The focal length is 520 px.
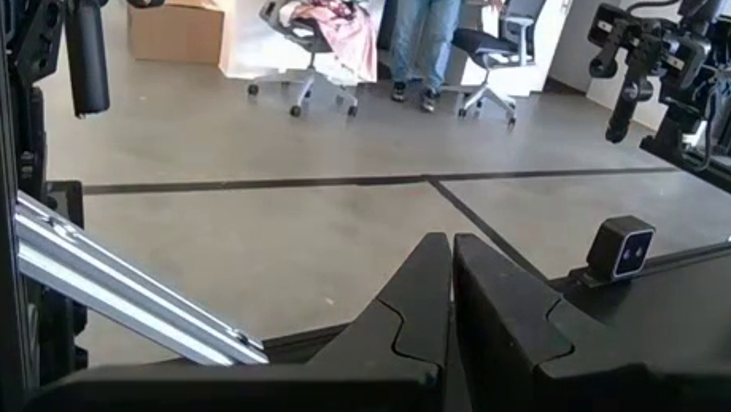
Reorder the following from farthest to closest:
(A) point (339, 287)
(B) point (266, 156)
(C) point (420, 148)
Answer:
(C) point (420, 148), (B) point (266, 156), (A) point (339, 287)

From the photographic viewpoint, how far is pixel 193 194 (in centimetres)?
221.3

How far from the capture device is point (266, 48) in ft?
11.318

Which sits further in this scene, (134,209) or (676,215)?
(676,215)

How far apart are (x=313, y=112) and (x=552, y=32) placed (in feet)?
7.541

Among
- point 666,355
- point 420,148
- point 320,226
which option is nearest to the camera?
point 666,355

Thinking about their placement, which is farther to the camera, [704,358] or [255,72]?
[255,72]

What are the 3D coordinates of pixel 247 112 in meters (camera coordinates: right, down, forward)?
(-0.696, -0.560, 3.117)

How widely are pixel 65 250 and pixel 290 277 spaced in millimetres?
1639

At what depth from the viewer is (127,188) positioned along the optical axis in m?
2.178

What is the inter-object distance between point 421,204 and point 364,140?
2.472ft

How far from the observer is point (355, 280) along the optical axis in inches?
74.07

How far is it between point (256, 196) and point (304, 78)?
57.74 inches

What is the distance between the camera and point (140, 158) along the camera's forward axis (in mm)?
2413

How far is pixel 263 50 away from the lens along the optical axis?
3.449 m

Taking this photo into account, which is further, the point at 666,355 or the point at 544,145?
the point at 544,145

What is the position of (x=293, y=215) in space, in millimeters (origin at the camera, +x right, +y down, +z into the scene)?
(-296, 37, 2197)

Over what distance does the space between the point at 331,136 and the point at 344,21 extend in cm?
81.4

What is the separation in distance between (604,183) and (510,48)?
1212 millimetres

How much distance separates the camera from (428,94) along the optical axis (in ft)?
12.601

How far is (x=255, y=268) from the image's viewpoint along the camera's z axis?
1.852 m

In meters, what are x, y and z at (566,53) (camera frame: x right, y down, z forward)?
(1.864, -1.414, 4.559)

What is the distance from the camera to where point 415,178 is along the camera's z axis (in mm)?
2713
